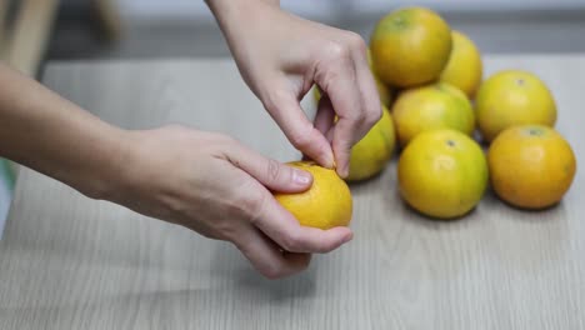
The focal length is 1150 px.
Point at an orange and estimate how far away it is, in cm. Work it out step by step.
Location: (443, 174)
Edges: (398, 171), (486, 175)
Span in the image = sqrt((486 - 398)^2 + (175 - 171)^2) = 88 px
Physical span: about 7.0 cm
Distance from the camera = focal length * physical span / span in the image = 1150 * 7.0 / 88 = 91.5 cm
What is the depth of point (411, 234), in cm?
92.1
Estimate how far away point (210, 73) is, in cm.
109.3
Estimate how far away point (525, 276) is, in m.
0.883
